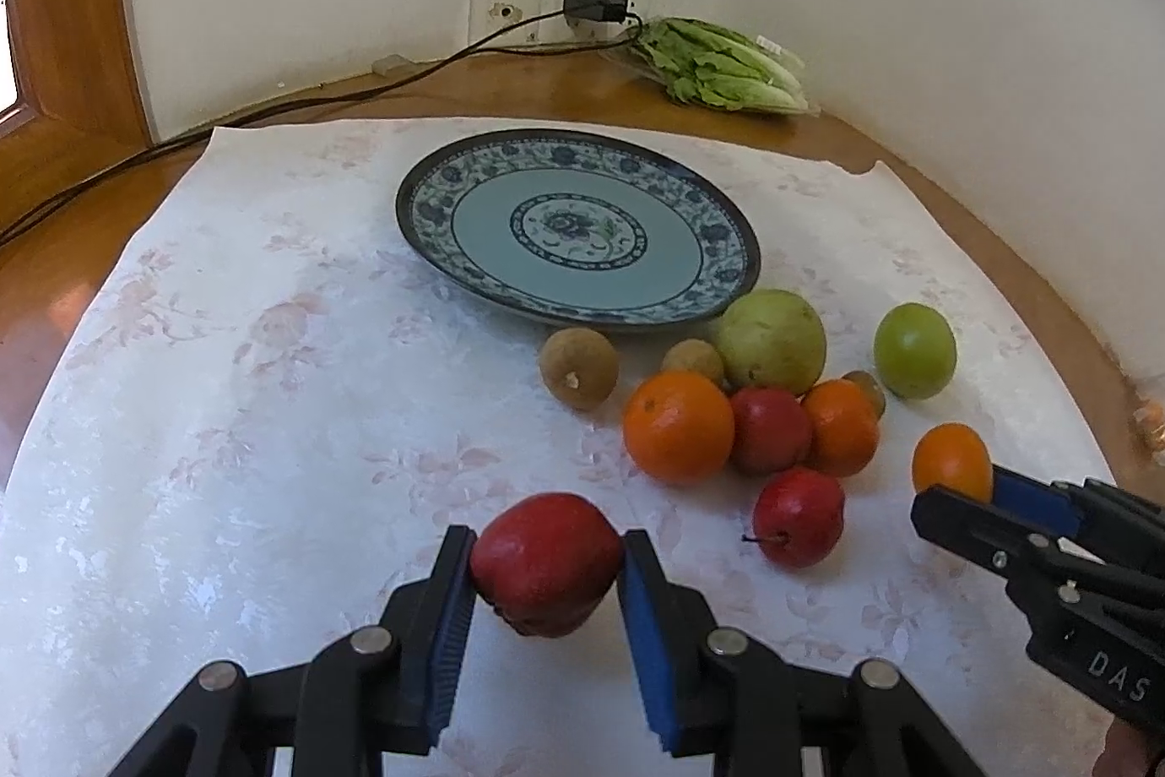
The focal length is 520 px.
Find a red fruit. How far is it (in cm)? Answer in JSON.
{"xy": [552, 555], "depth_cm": 10.1}
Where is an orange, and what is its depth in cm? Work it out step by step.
Pixel: (679, 417)
Edge pixels: (678, 371), (678, 484)
Size in the image = 484 - 371 = 113 px
Actual size ≈ 3.4 cm
Distance = focal length * actual size / size in the image = 520 * 3.4 / 113 = 15.6 cm
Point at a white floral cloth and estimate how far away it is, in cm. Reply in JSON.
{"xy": [270, 414], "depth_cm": 16.5}
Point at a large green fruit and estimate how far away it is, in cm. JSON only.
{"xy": [772, 338], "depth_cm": 16.5}
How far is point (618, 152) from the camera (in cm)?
28.3
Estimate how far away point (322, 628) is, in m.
0.125
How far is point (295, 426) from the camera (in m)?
0.163
